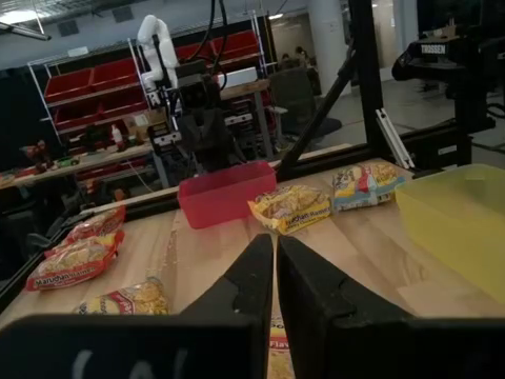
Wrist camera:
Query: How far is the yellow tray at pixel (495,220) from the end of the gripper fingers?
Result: 449 mm
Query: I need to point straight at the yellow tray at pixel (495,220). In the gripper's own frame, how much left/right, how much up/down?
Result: right by 307 mm, down by 127 mm
